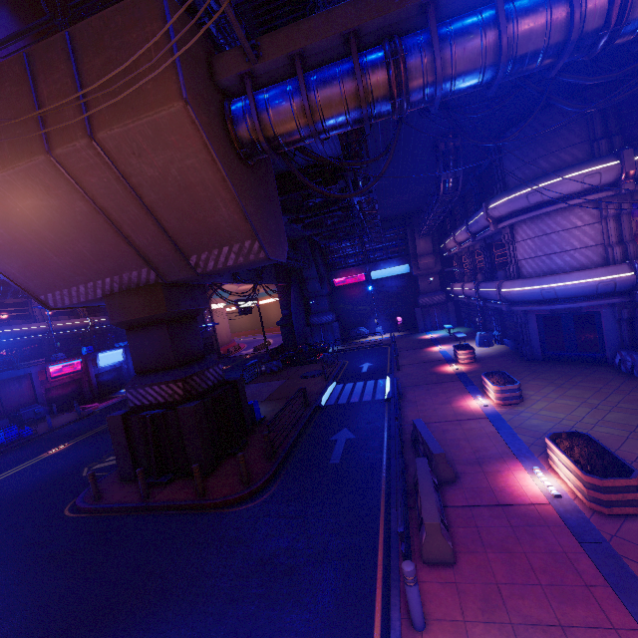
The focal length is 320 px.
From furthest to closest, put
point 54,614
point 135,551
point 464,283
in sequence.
point 464,283, point 135,551, point 54,614

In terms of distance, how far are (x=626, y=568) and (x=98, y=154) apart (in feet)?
47.9

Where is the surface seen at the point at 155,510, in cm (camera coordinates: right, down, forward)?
(-543, 636, 1057)

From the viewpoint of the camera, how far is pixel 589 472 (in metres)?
7.00

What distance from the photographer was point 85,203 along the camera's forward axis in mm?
9688

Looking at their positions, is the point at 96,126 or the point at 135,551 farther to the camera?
the point at 135,551

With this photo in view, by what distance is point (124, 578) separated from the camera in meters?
7.86

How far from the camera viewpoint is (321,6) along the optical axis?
20031mm

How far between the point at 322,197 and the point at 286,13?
148 ft

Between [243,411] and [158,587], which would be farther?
[243,411]

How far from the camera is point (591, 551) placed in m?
5.99

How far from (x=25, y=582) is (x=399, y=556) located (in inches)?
383

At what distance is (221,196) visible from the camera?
30.9 feet

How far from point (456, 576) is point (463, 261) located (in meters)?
30.4

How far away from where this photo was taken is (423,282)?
35438 mm

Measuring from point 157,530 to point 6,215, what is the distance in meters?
10.8

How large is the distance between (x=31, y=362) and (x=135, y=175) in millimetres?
30207

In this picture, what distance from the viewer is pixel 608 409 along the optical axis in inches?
437

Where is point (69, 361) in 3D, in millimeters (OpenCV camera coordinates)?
(-24659, 4184, 31500)

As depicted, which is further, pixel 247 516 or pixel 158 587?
pixel 247 516

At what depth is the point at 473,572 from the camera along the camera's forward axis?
6.05 m

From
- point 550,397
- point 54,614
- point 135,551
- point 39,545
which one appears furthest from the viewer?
point 550,397

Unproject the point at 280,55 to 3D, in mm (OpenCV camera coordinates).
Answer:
(-1038, -7129, 8625)
